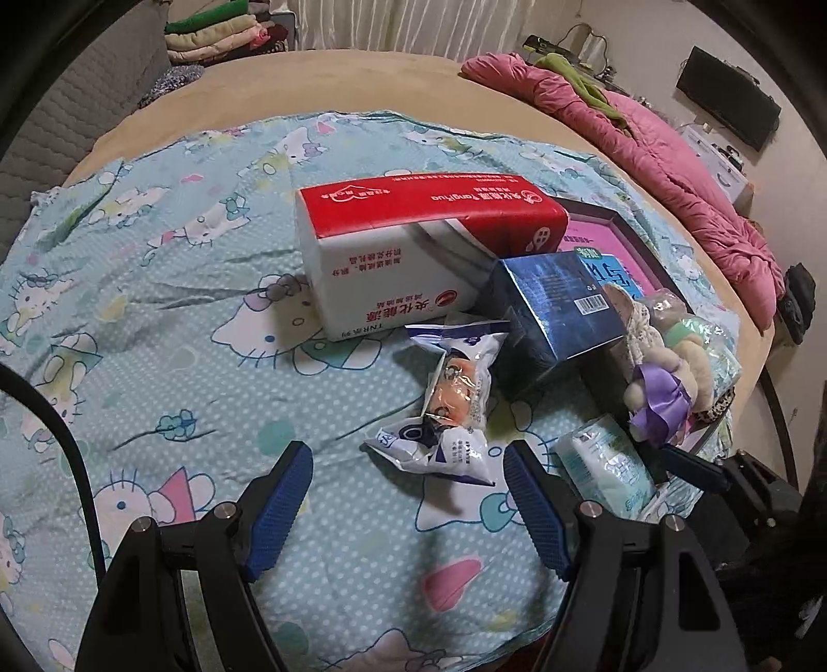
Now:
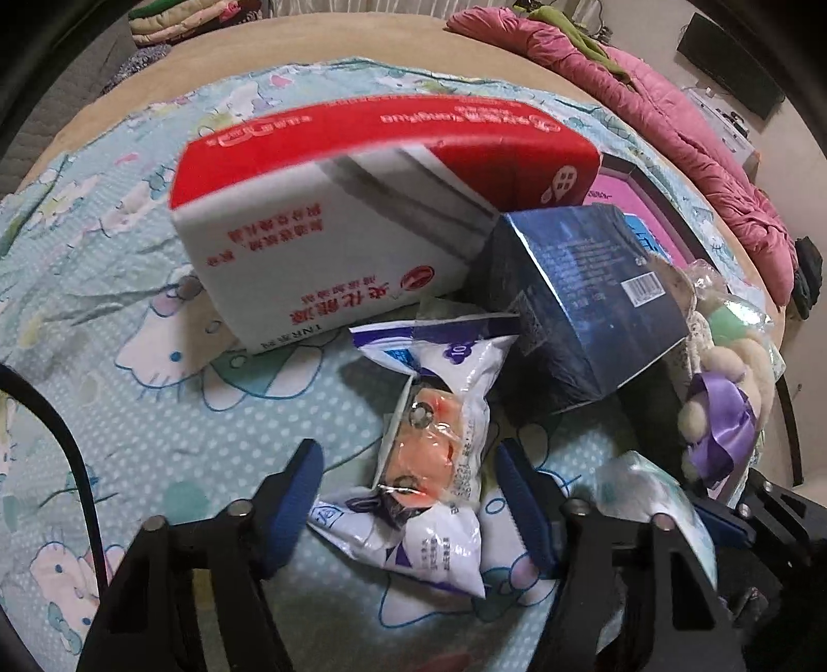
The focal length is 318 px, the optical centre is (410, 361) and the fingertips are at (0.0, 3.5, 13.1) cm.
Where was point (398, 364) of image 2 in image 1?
[435, 347]
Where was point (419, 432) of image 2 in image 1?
[450, 382]
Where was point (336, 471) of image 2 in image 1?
[391, 416]
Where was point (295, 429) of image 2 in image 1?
[364, 389]
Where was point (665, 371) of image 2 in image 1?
[615, 362]
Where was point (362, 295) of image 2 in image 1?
[411, 306]
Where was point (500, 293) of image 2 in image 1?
[497, 308]
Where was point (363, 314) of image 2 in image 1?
[410, 319]
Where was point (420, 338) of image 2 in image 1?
[447, 336]
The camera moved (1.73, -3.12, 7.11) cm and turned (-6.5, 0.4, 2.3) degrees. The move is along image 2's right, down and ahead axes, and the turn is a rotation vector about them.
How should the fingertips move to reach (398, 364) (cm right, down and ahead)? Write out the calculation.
In image 1: (435, 347)
Lens distortion: small
With the camera's turn undone = (435, 347) rotated by (6.5, -0.4, -2.3) degrees = (432, 310)
Shift in y = 310 - 364 = -54 px
Pixels from centre = 310 - 361 = -51 px
Depth = (focal length * move down - pixels from centre * move ahead) / shift = (318 * (-3.12) - (-51) * 7.11) / (-54) = (-992.16 - (-362.61)) / (-54) = -629.55 / (-54) = 11.7 cm
Right of the camera = (x - centre x) * depth / focal length = (398 - 410) * 11.7 / 318 = -0.4 cm
Down from the camera = (y - centre y) * depth / focal length = (364 - 361) * 11.7 / 318 = 0.1 cm
Offset = (right, down, depth) - fingertips = (-0.4, 0.1, 11.7) - (0.0, 3.5, 13.1) = (-0.4, -3.4, -1.4) cm
Between the fingers? no
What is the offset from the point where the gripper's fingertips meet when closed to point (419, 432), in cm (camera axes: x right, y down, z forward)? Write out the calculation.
In image 1: (450, 382)
Lens distortion: small
With the camera's turn undone = (450, 382) rotated by (6.5, -0.4, -2.3) degrees = (448, 344)
Shift in y = 344 - 432 = -88 px
Pixels from centre = 344 - 361 = -17 px
Depth = (focal length * move down - pixels from centre * move ahead) / shift = (318 * (-3.12) - (-17) * 7.11) / (-88) = (-992.16 - (-120.87)) / (-88) = -871.29 / (-88) = 9.9 cm
Right of the camera = (x - centre x) * depth / focal length = (419 - 410) * 9.9 / 318 = 0.3 cm
Down from the camera = (y - centre y) * depth / focal length = (432 - 361) * 9.9 / 318 = 2.2 cm
Offset = (right, down, depth) - fingertips = (0.3, 2.2, 9.9) - (0.0, 3.5, 13.1) = (0.3, -1.3, -3.2) cm
Between the fingers? no
